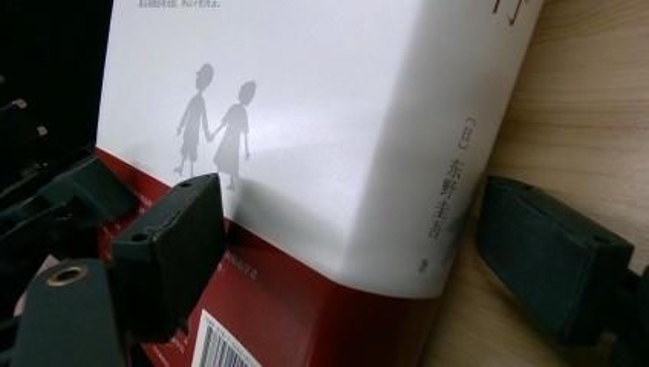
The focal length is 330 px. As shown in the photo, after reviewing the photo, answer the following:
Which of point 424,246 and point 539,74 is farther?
point 539,74

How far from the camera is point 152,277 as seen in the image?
6.3 centimetres

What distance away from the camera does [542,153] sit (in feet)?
0.349

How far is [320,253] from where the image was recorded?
80 millimetres

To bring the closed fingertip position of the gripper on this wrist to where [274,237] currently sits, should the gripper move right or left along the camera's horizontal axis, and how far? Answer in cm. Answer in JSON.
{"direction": "left", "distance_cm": 2.2}

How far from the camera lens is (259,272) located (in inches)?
3.68

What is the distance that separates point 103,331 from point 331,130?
5.9 centimetres

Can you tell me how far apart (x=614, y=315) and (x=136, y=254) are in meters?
0.087

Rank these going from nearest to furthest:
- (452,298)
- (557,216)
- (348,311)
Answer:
(557,216) → (348,311) → (452,298)

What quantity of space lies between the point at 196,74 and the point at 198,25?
0.019 meters

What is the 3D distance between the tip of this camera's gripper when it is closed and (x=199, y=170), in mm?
54

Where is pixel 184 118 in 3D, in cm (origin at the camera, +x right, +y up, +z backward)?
(-5.3, 2.5, -12.6)

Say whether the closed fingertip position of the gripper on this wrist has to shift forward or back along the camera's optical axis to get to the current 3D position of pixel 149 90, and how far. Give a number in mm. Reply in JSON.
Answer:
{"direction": "forward", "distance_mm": 39}

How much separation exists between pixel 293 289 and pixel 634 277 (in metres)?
0.070

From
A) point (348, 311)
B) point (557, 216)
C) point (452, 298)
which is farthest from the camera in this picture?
point (452, 298)

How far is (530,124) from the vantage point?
114mm

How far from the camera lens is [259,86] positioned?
9.7cm

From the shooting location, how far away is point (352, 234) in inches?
3.29

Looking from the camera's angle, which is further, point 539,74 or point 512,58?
point 539,74

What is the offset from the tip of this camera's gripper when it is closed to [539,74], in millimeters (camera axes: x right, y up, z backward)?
(69, 48, -6)

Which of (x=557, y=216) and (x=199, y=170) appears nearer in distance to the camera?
(x=557, y=216)

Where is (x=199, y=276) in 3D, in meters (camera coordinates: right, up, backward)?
(-0.030, -0.022, -0.081)

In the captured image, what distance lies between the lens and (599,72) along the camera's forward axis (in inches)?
4.06

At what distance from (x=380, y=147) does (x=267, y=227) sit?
0.038 meters

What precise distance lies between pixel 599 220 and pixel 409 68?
66mm

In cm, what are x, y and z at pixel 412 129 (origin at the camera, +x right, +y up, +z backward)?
(2.1, 1.3, -7.9)

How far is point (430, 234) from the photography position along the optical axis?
0.089 meters
